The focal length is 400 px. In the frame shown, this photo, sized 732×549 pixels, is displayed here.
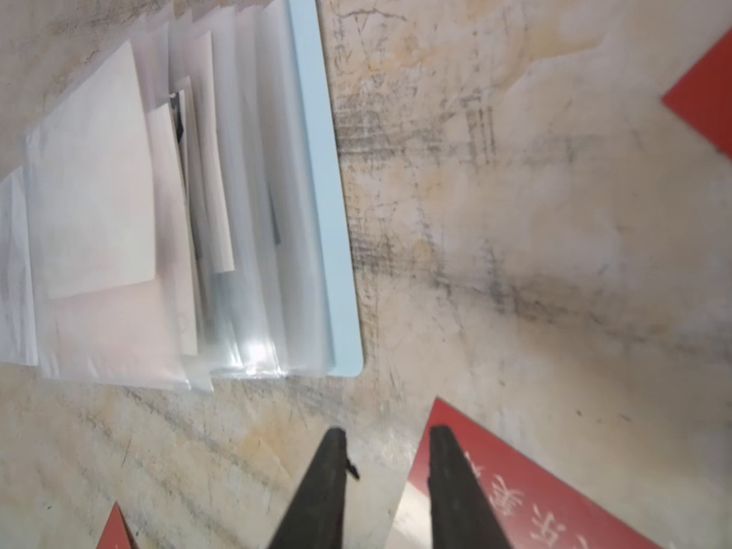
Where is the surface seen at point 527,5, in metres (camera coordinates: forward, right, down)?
(0.107, 0.047, -0.073)

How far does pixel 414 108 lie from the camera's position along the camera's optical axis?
131mm

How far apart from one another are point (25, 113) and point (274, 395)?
1.106ft

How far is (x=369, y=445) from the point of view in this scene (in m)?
0.155

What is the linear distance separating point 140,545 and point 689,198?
319 millimetres

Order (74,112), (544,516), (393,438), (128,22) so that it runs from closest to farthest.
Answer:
1. (544,516)
2. (393,438)
3. (74,112)
4. (128,22)

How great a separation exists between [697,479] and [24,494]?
486 mm

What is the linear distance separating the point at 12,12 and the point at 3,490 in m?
0.407

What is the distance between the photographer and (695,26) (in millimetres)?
87

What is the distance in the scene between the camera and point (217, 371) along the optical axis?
17.1 cm

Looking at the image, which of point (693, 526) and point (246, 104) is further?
point (246, 104)

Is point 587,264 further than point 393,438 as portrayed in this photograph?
No

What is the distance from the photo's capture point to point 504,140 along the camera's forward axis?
4.53 inches

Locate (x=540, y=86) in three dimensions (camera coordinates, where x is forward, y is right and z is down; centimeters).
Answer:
(10.8, 5.0, -5.0)

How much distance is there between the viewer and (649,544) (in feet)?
0.345

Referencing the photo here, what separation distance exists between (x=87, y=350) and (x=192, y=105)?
0.131 meters

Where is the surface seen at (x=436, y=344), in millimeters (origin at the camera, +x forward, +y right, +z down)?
(135, 23, 21)

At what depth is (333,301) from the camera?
156 millimetres

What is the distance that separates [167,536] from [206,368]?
0.445 ft

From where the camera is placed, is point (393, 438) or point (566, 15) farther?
point (393, 438)

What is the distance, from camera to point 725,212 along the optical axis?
88mm

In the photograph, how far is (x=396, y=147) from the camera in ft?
0.448

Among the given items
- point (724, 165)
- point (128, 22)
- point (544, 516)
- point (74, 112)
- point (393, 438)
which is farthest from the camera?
point (128, 22)
